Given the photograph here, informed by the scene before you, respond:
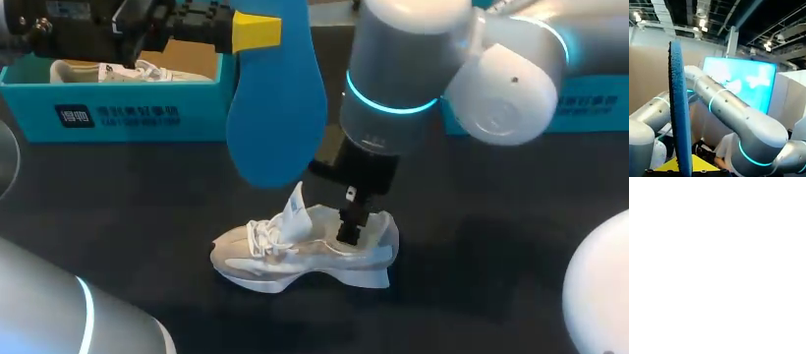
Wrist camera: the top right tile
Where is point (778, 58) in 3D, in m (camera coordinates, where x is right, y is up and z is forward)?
(3.168, 1.549, 6.877)

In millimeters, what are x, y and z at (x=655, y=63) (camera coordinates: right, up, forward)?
(-1063, 462, 2351)

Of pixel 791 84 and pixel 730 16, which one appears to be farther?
pixel 730 16

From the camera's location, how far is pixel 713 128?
2168mm

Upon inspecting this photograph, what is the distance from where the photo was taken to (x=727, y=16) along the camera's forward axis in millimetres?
5609

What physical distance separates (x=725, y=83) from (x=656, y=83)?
1.222 metres

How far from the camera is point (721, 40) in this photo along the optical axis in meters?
7.433

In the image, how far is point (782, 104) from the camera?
2355 mm

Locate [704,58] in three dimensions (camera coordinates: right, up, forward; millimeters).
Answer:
(-175, 451, 2135)

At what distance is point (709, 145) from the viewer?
6.527ft

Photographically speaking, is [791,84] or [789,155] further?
[791,84]

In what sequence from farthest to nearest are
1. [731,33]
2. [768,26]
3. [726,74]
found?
[731,33]
[768,26]
[726,74]

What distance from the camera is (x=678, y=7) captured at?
5.478 metres

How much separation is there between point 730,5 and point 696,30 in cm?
233.4

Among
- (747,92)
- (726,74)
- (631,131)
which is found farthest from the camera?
(726,74)

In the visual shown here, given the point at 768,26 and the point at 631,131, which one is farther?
the point at 768,26

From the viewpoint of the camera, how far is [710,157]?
1.593 meters

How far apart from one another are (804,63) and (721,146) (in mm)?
7102

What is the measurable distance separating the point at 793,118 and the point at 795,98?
38.8 centimetres

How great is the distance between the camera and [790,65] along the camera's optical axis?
7.128 meters

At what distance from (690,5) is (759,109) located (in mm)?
5233

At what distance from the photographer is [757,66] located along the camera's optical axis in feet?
5.723

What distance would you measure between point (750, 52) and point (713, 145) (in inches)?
242.31
